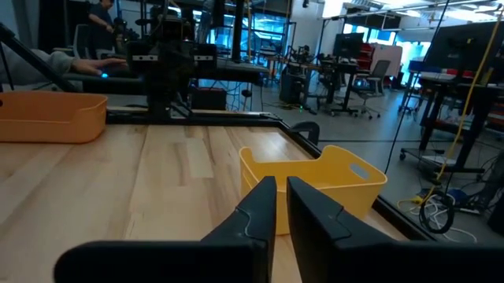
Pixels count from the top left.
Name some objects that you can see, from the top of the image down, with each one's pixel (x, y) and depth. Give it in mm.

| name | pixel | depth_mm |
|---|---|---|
| black computer monitor | [346, 45] | 4341 |
| black computer monitor | [461, 48] | 1884 |
| black standing desk | [338, 68] | 4428 |
| office chair | [375, 79] | 4509 |
| black computer tower | [292, 85] | 4787 |
| black standing desk | [483, 98] | 2226 |
| orange plastic bin | [25, 116] | 586 |
| yellow plastic bin | [344, 177] | 446 |

